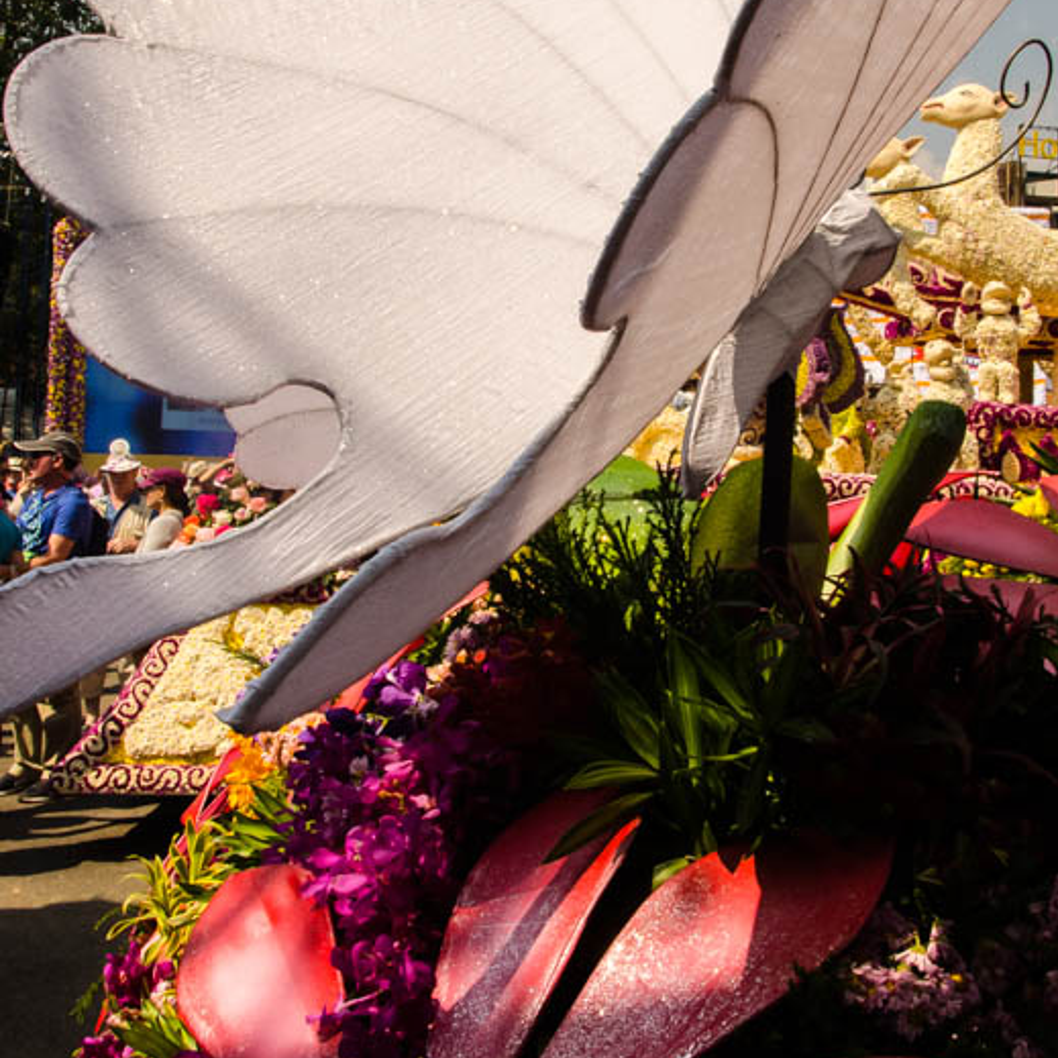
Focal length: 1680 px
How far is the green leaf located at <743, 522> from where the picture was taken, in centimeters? 225.9
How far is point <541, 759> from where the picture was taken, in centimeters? 203.9
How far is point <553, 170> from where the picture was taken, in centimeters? 209.5
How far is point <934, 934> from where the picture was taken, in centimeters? 184.8
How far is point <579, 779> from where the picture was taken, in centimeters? 198.1
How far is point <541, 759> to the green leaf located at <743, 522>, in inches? 16.9
